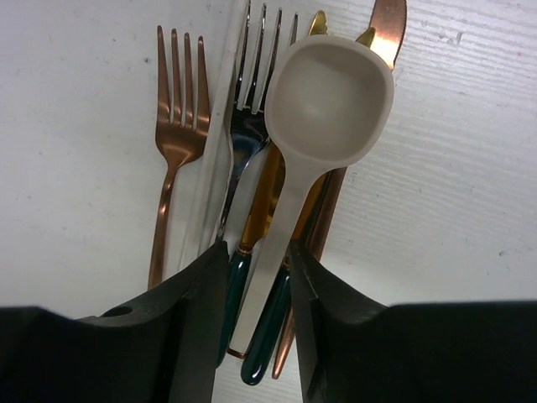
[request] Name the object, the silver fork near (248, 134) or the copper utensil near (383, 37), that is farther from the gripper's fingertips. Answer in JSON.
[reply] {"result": "copper utensil"}
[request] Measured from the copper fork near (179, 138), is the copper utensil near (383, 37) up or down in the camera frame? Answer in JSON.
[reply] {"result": "up"}
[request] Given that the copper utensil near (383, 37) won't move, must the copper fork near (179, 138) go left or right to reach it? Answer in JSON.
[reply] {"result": "right"}
